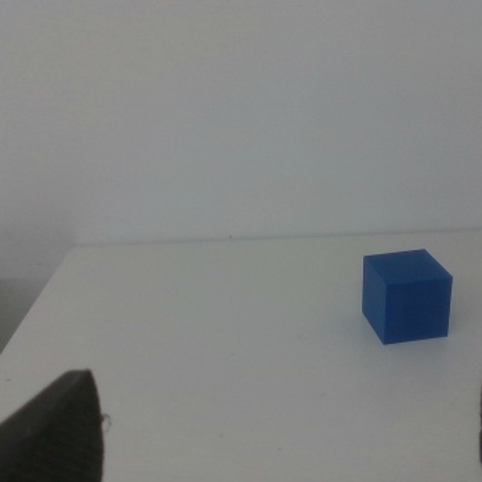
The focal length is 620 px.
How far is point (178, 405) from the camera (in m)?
0.413
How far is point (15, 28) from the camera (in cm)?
56.0
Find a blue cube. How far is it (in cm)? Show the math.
Pixel: (406, 281)
Edge pixels: (407, 252), (407, 340)
Span in the image = 340 - 252 = 88 px
Actual span ≈ 6.8 cm
Distance = focal length · actual span / span in the image = 620 · 6.8 / 88 = 47.9 cm
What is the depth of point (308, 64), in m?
0.577
